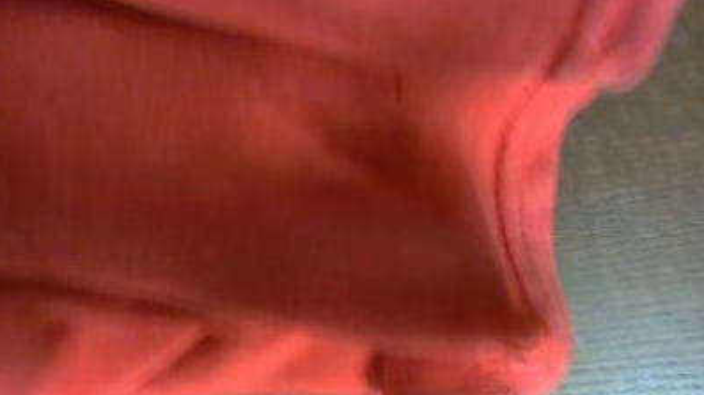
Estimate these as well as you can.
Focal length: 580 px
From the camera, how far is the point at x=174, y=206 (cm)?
13.9

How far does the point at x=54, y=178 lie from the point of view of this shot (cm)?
14.0

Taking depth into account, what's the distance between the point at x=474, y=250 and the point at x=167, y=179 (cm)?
7.5

